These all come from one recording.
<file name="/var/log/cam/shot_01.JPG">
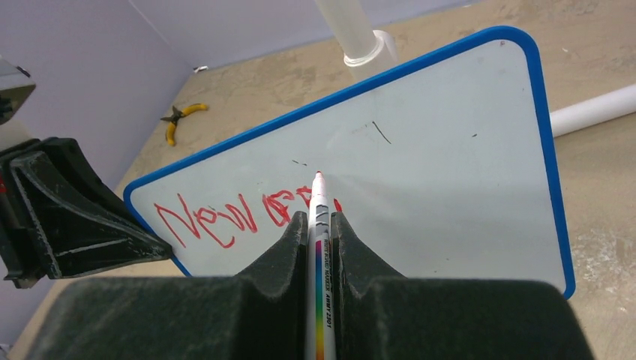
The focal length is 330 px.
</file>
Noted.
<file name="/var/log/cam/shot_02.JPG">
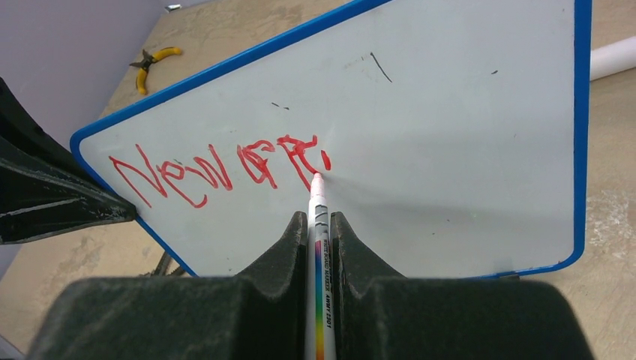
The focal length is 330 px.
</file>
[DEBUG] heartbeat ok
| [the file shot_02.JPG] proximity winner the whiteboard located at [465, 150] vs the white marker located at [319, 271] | the white marker |
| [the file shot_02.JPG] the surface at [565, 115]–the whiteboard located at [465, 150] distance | 5 cm |
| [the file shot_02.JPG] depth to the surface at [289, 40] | 16 cm |
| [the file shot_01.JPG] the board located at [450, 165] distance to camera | 20 cm |
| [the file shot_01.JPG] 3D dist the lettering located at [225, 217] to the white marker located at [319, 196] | 12 cm |
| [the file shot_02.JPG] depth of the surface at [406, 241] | 23 cm |
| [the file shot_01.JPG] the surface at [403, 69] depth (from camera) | 18 cm |
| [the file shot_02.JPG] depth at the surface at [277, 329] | 5 cm |
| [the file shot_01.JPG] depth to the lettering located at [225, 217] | 25 cm |
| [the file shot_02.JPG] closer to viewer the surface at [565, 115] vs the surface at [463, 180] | the surface at [565, 115] |
